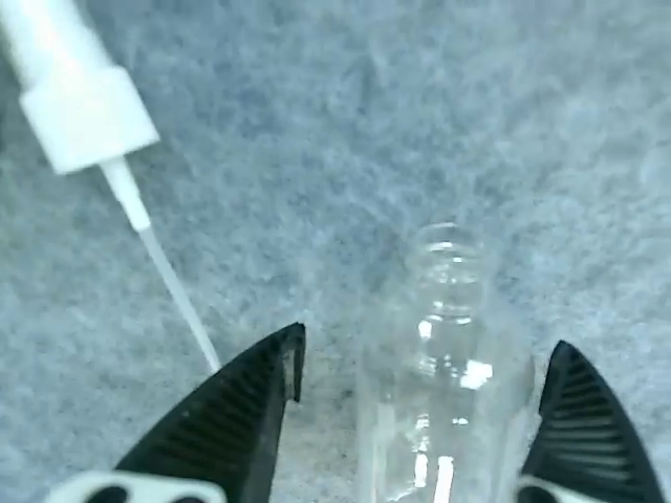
range delta the spot at pixel (102, 330) minus the spot at pixel (356, 47) (inches)	1.6
the spot at pixel (628, 281) distance from lens (inches)	4.9
the spot at pixel (83, 45) observed depth (inches)	3.7
the spot at pixel (500, 116) depth estimate (inches)	4.2
depth of the spot at pixel (413, 82) (inches)	4.1
the spot at pixel (500, 116) to the spot at pixel (356, 47) dist (inches)	1.4
